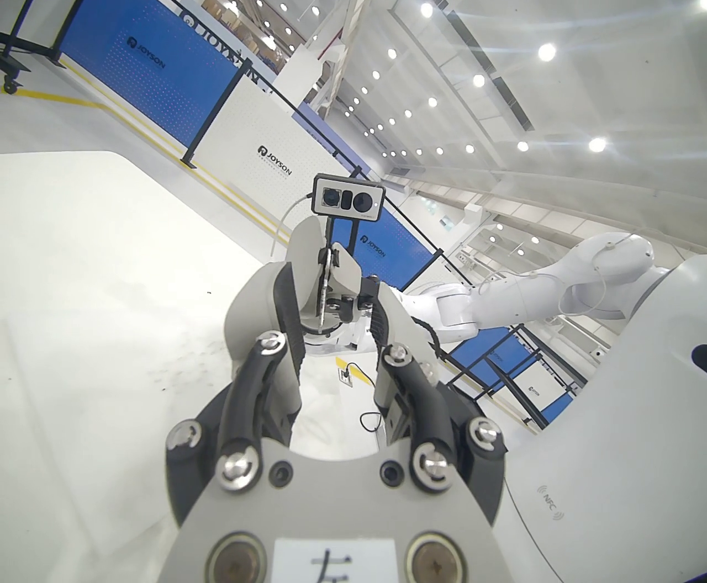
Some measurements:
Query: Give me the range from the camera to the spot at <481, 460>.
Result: 2.6 in
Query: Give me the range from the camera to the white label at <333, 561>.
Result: 1.8 in
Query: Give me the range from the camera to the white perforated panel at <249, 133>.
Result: 97.8 in
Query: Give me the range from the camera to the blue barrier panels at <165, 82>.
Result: 86.7 in
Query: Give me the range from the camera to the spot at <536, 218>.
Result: 174.5 in
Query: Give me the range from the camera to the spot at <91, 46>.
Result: 78.3 in
